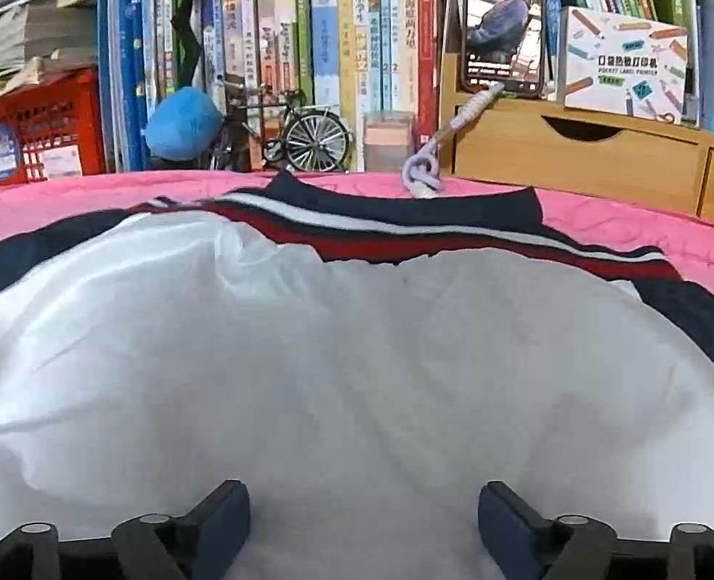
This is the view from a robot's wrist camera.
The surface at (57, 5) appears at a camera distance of 48 cm.
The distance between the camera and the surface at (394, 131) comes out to 49 cm.
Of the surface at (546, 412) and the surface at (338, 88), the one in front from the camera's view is the surface at (546, 412).
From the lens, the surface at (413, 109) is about 50 cm away.
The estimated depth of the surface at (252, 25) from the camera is 50 cm.
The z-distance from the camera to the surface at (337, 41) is 51 cm.
